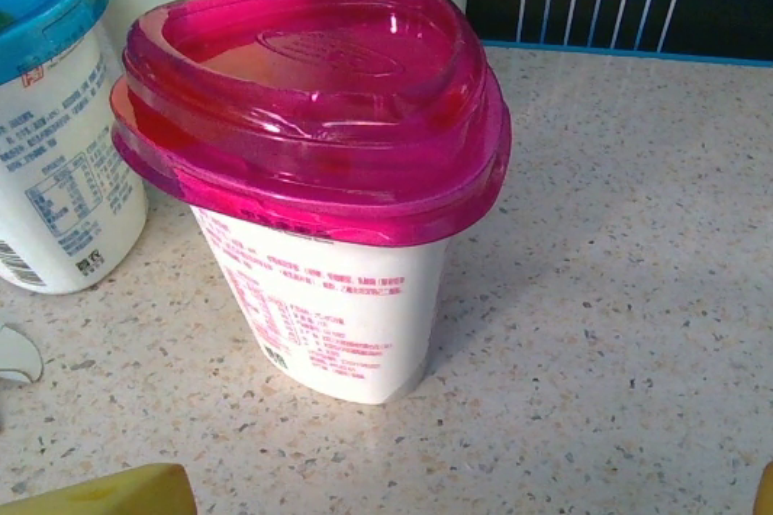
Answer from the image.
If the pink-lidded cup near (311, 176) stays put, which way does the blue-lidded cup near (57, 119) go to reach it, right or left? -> right
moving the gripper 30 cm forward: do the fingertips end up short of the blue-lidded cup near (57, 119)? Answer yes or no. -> no
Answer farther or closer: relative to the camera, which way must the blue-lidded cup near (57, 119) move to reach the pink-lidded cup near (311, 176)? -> closer
